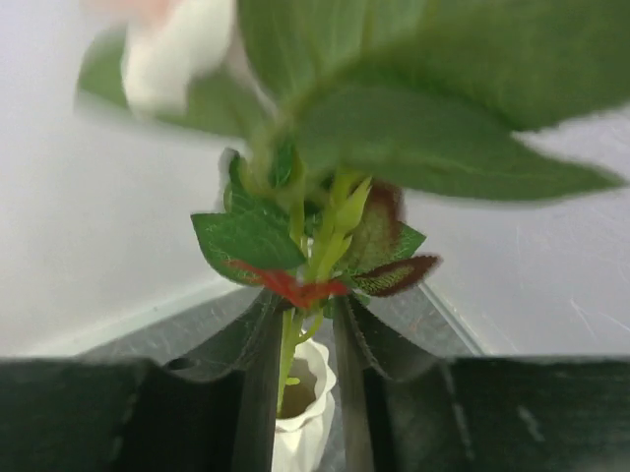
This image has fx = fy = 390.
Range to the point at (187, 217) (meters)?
0.472

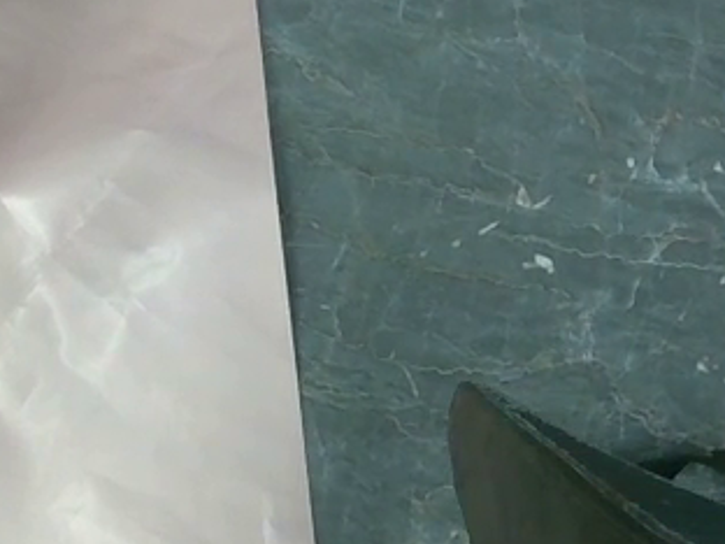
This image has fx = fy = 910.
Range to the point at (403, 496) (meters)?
0.320

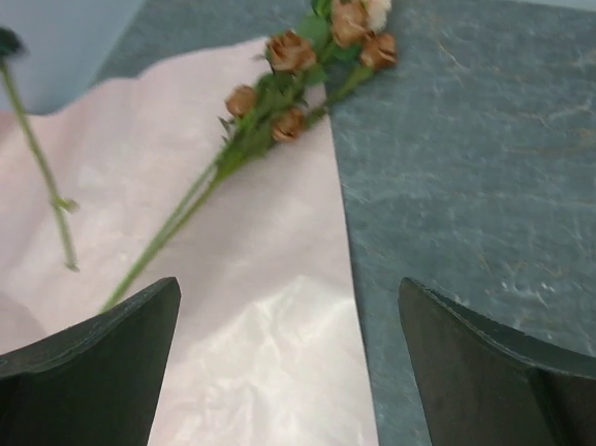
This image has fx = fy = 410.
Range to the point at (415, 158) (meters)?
0.419

